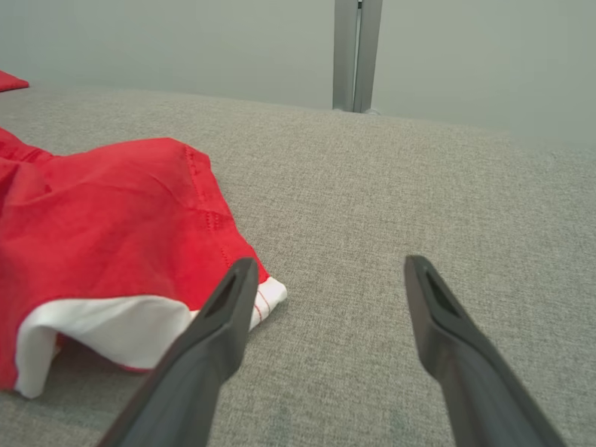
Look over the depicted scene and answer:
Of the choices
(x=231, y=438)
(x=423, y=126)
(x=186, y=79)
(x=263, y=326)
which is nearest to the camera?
(x=231, y=438)

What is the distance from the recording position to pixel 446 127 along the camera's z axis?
1.120 feet

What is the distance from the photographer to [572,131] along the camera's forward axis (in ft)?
1.85

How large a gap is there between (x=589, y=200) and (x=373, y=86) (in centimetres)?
43.9

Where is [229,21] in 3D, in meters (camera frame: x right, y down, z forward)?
(-0.106, -0.314, 0.591)

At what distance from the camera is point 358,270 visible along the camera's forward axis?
0.624ft

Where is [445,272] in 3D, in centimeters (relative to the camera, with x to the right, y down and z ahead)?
(7.8, 2.6, 19.0)

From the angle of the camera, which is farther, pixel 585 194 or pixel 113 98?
pixel 113 98

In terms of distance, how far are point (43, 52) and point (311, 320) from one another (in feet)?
2.57

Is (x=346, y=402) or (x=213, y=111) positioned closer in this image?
(x=346, y=402)

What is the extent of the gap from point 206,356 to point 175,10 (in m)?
0.66

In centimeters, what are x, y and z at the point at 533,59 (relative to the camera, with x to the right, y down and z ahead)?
(34.1, -23.9, 52.2)

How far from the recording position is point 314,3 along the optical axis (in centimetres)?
55.1

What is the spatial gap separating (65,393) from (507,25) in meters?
0.63

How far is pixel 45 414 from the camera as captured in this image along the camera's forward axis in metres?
0.14

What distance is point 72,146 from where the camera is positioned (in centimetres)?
29.2

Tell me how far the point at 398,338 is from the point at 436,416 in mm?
35

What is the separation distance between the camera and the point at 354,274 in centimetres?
18.8

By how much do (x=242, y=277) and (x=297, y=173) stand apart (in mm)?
165

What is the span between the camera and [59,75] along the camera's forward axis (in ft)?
2.34

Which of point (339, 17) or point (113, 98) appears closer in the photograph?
point (113, 98)

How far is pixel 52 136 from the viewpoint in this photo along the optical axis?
30.7 cm

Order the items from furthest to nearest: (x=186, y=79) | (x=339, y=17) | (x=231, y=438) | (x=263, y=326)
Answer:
1. (x=186, y=79)
2. (x=339, y=17)
3. (x=263, y=326)
4. (x=231, y=438)
